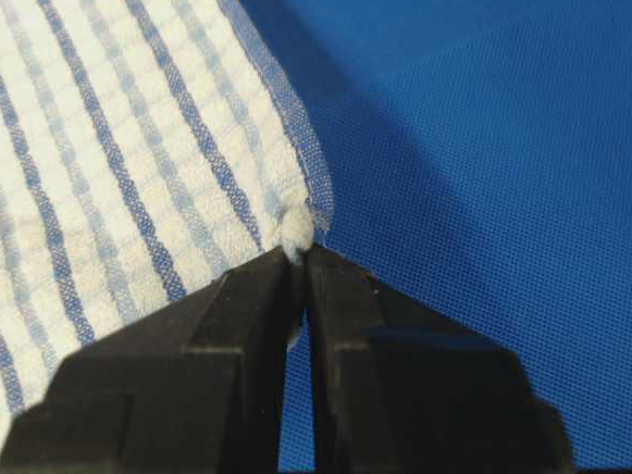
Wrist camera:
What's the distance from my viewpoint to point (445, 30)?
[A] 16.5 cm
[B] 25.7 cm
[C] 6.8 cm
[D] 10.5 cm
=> B
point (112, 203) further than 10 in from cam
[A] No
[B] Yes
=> A
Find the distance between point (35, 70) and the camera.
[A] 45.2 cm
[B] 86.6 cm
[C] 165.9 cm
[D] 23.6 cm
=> D
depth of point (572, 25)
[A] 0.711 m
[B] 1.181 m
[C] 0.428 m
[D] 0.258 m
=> D
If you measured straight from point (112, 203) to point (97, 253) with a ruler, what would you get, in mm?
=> 16 mm
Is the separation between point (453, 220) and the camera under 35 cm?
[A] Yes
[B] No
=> A
